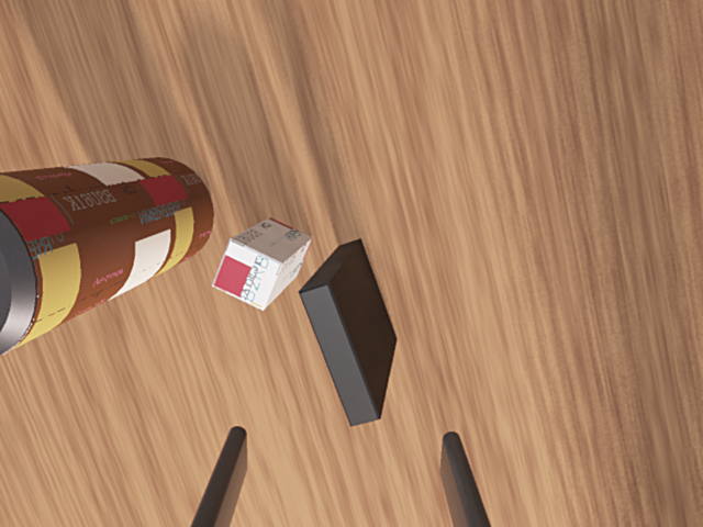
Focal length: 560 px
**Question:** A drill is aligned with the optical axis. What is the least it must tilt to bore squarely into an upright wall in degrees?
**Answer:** 74

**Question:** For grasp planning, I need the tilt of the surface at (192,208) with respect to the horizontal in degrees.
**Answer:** 90

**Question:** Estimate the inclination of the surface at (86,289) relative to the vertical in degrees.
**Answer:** 0

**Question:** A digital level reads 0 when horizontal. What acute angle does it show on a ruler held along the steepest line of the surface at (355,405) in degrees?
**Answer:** 0

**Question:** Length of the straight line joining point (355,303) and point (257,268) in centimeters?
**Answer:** 4.1

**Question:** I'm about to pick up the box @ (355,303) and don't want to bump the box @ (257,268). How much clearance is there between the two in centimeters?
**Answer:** 1.3

